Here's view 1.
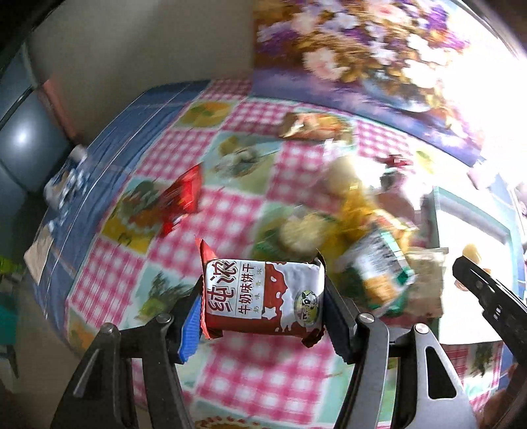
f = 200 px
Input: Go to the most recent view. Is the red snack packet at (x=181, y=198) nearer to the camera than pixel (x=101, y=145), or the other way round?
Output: the red snack packet at (x=181, y=198)
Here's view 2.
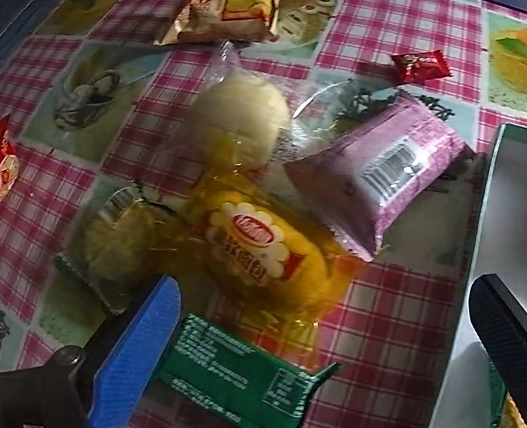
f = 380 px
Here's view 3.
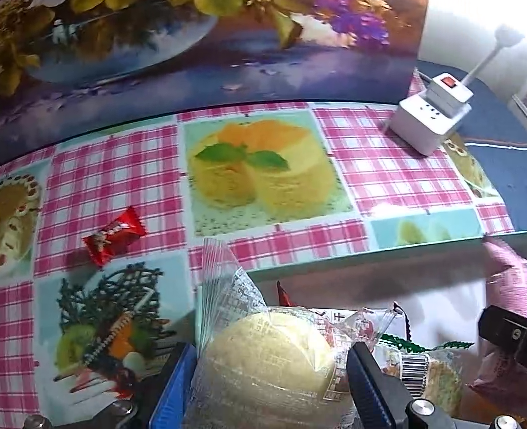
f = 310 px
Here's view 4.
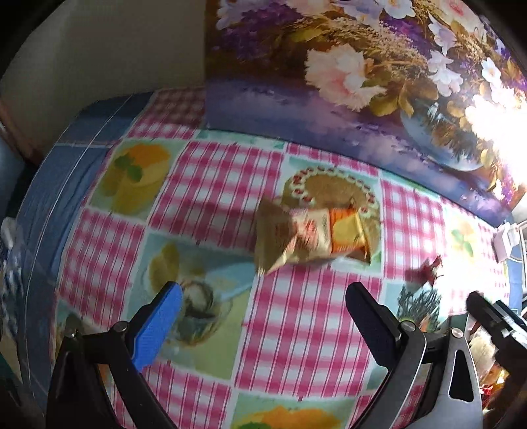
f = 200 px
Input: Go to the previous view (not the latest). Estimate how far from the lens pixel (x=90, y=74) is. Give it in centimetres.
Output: approx. 21.9 centimetres
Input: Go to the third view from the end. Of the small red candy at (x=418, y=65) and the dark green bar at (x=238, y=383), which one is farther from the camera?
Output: the small red candy
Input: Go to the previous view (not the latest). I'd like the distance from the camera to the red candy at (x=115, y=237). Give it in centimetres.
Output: approx. 18.3 centimetres
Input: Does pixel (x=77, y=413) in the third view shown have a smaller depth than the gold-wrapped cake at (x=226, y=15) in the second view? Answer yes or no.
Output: yes
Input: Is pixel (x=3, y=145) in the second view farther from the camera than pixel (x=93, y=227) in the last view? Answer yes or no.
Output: yes
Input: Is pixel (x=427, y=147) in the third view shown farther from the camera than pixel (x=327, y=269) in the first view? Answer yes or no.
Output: yes
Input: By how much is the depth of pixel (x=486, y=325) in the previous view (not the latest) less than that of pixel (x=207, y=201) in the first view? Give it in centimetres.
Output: 14.5 centimetres
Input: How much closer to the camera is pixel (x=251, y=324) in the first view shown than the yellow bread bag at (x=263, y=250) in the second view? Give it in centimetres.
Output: 7.1 centimetres
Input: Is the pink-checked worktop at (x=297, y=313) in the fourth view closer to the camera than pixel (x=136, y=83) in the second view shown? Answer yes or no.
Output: yes
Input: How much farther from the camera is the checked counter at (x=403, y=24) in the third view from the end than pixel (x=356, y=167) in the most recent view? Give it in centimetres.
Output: 3.5 centimetres
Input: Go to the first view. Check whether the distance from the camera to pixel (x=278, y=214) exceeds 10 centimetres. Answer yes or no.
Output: yes
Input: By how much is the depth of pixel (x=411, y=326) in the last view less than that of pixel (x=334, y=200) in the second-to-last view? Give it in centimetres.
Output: 16.3 centimetres
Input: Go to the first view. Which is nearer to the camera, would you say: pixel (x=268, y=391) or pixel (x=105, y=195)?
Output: pixel (x=268, y=391)
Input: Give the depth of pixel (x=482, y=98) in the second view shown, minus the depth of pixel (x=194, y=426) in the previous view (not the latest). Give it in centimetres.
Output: 12.2 centimetres
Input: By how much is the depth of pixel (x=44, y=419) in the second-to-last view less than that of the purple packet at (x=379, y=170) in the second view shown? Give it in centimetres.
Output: 11.6 centimetres
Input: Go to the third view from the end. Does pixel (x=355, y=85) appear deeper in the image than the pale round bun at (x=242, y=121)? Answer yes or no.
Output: yes
